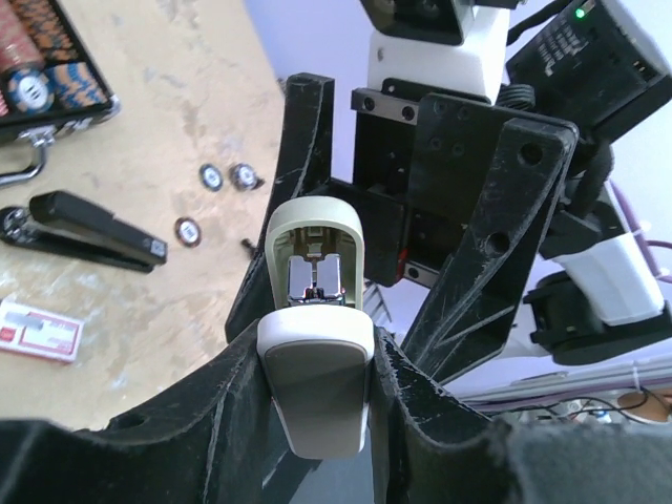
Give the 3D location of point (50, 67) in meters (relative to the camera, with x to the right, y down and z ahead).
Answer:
(-0.272, -0.176, 0.433)

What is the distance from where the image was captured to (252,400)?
83 mm

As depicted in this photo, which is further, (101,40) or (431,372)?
(101,40)

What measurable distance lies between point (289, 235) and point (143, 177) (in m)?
0.454

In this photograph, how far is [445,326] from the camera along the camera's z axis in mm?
162

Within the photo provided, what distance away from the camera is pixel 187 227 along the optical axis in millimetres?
564

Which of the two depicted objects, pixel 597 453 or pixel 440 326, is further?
pixel 440 326

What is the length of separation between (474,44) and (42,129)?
15.43 inches

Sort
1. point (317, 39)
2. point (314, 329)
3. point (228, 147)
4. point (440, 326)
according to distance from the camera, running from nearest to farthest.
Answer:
point (314, 329), point (440, 326), point (228, 147), point (317, 39)

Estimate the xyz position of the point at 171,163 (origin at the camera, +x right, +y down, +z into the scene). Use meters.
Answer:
(-0.208, -0.113, 0.577)

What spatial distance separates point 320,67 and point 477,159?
76.4 centimetres

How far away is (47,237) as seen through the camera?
40.9 cm

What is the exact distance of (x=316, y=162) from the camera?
0.206 meters

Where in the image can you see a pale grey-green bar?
[315,404]

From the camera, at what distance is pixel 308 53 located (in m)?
0.867

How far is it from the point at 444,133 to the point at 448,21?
41 mm

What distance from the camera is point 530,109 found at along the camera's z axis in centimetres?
22.3

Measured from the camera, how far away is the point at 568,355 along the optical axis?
48.9cm
